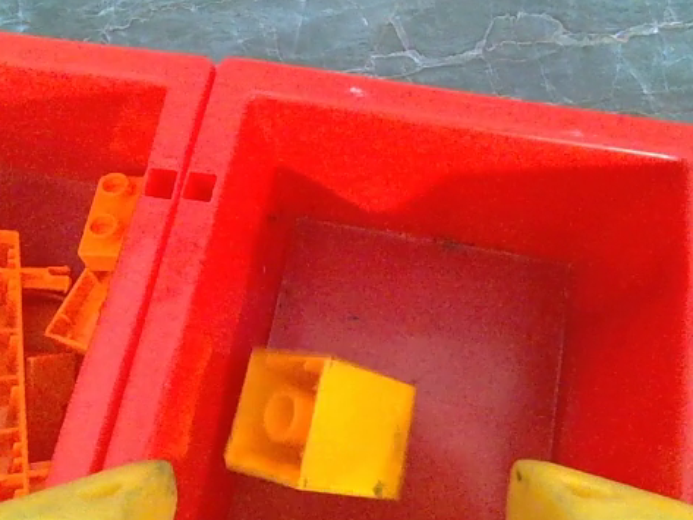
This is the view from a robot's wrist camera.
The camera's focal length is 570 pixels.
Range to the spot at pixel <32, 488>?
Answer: About 137 millimeters.
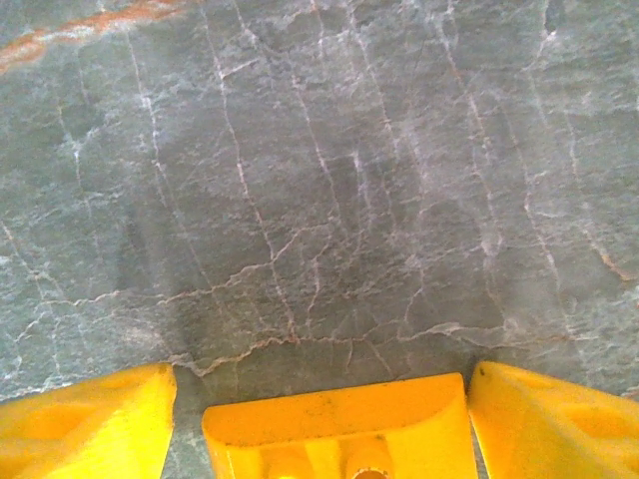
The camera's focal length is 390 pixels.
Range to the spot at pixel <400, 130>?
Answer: About 87 millimeters.
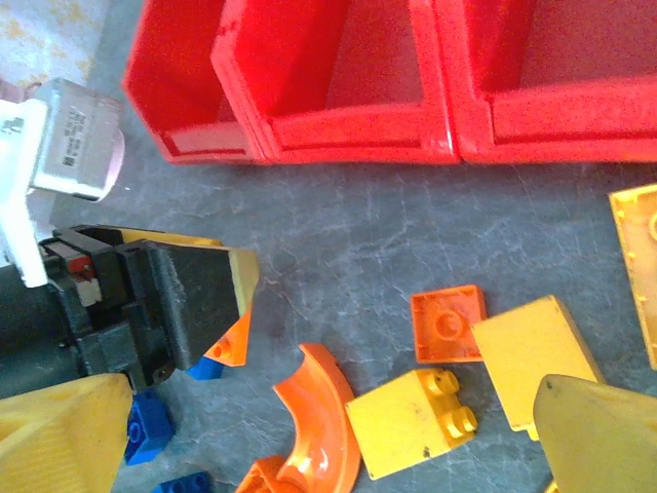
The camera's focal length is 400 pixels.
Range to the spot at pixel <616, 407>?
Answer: About 74 millimeters.
